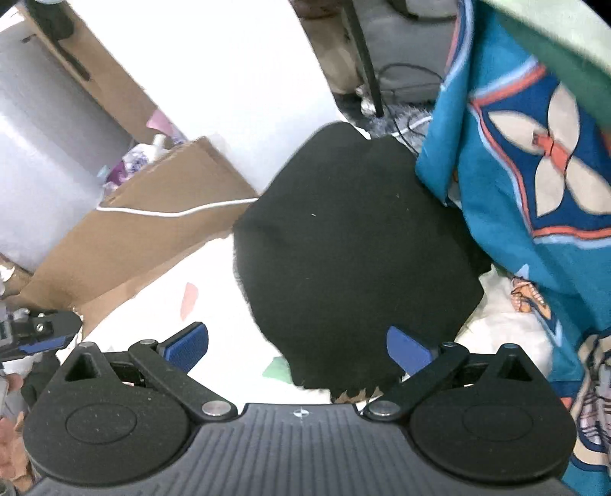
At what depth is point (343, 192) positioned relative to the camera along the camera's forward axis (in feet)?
1.191

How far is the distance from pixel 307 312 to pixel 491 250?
9.75 inches

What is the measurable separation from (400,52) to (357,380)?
632 mm

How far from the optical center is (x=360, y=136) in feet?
1.294

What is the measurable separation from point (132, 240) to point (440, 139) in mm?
627

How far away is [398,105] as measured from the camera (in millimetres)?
573

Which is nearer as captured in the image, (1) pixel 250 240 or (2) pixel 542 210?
(2) pixel 542 210

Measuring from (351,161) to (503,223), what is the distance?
0.721 ft

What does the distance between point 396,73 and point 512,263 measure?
48.2 cm

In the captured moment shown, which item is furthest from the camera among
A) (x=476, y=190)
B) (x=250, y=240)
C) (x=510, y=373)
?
(x=250, y=240)

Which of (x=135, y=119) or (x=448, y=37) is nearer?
(x=448, y=37)

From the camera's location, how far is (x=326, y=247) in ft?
1.140

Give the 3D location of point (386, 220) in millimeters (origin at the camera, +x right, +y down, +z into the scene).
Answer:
(102, -47, 336)

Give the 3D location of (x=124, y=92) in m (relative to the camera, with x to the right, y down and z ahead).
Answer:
(-0.475, -0.442, 0.549)

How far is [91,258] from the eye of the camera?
1.937 ft

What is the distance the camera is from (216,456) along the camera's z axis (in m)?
0.042

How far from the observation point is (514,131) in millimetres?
181

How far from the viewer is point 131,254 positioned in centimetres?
60.4

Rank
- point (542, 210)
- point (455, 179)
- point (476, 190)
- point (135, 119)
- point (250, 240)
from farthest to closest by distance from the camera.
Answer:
point (135, 119) > point (250, 240) > point (455, 179) > point (476, 190) > point (542, 210)

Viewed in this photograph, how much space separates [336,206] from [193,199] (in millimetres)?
275

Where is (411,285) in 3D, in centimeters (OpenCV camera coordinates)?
(12.7, 3.1, 31.4)

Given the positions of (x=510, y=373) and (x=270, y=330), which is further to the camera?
(x=270, y=330)

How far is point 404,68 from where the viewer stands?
1.632 ft
